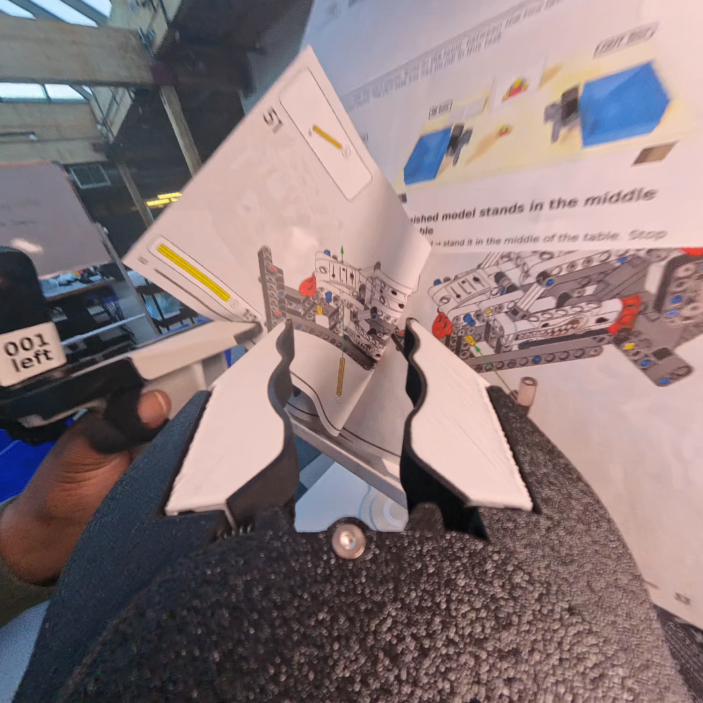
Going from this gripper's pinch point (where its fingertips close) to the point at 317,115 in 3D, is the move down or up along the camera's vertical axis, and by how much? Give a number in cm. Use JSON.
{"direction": "up", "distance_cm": 10.0}

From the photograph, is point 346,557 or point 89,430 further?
point 89,430

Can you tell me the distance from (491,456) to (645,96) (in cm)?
13.8

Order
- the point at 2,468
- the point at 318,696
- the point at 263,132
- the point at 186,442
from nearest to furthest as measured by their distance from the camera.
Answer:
1. the point at 318,696
2. the point at 186,442
3. the point at 263,132
4. the point at 2,468

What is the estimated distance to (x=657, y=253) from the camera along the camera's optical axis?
0.102m

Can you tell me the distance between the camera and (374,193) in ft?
0.544

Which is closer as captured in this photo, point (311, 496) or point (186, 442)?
point (186, 442)

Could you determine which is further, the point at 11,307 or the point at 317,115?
the point at 11,307

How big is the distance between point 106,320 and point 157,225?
12.745ft

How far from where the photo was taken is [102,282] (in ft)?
7.719

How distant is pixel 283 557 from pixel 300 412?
0.625ft

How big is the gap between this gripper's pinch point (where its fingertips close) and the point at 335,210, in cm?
6.5

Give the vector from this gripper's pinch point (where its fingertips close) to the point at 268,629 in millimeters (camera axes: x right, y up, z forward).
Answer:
(-12, -54, -111)

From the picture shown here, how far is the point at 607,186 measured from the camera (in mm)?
111

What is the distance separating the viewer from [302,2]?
11.529ft

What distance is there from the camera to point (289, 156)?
14.6cm

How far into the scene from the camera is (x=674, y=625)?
15.6 cm

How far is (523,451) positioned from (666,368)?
7.5cm

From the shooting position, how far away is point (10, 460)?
412 mm

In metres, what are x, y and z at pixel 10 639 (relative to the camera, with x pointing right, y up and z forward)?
(-0.340, -0.287, 0.294)

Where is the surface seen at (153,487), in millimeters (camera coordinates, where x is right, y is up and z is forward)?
(-43, -30, 64)

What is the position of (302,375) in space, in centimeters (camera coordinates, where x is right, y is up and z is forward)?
(-3.2, -1.5, 19.0)

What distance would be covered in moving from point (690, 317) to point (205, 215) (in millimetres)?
196

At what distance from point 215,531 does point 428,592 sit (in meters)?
0.040

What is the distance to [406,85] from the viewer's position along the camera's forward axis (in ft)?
0.571

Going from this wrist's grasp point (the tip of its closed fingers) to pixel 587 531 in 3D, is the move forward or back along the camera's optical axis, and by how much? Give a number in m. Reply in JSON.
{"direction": "back", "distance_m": 0.096}

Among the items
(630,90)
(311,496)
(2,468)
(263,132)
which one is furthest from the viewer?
(2,468)
